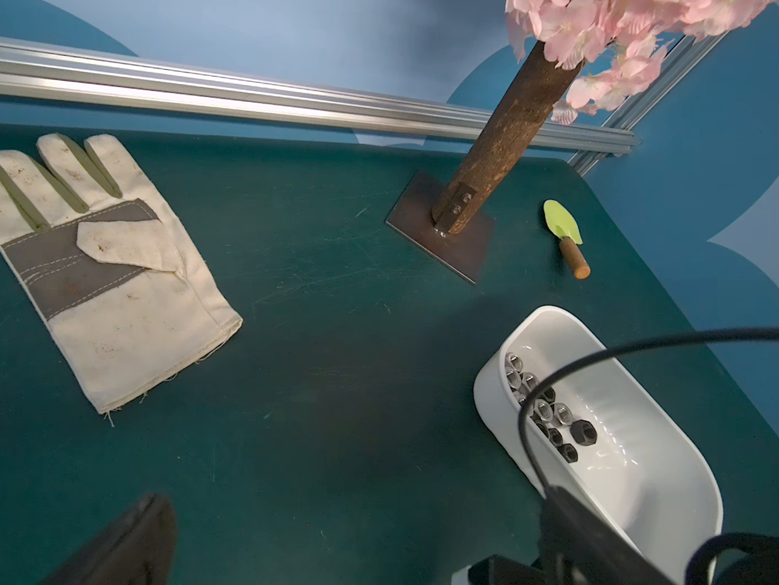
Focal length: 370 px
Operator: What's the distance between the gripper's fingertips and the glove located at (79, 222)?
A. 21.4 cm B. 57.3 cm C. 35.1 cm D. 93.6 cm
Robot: C. 35.1 cm
